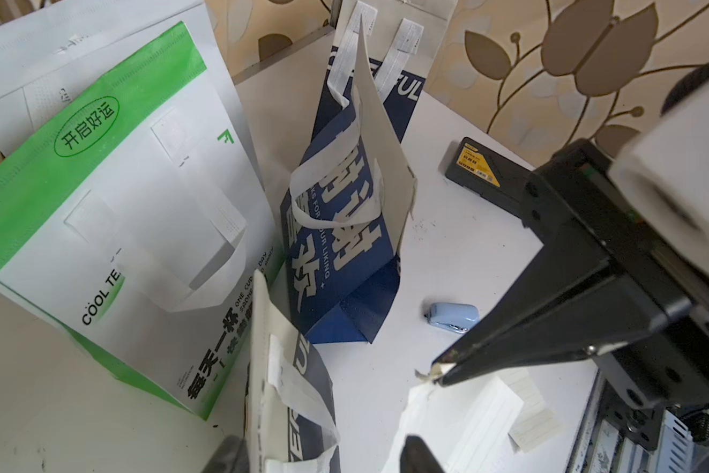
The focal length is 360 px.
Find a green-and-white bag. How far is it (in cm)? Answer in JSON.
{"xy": [117, 226], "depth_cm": 24.2}
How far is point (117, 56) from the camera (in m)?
0.334
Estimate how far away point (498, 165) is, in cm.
61.4
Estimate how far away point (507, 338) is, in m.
0.154
